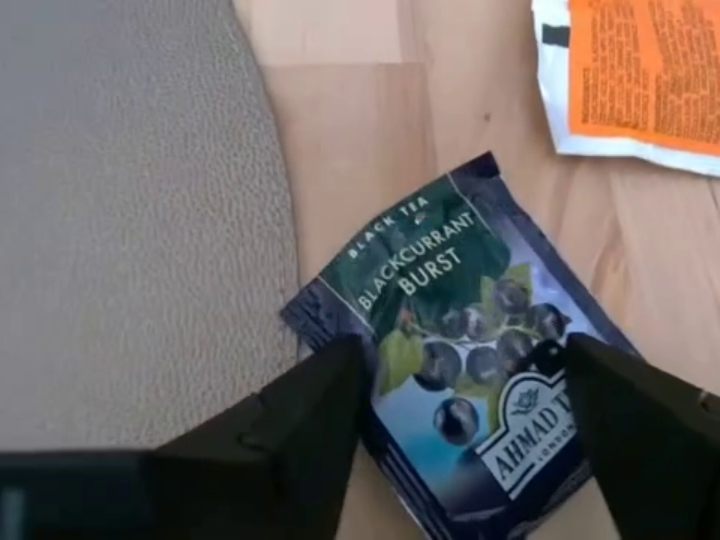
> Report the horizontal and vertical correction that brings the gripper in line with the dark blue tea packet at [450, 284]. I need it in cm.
left 0.4, up 1.6
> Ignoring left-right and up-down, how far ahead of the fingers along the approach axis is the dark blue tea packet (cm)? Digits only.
0.5
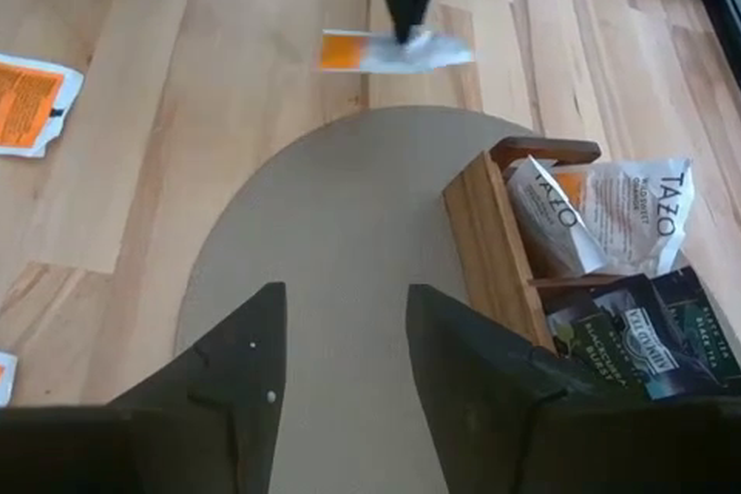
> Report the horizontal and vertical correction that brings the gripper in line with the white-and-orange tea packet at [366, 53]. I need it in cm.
right 2.0, up 4.4
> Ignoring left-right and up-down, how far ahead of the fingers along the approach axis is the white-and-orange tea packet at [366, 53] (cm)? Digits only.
18.2
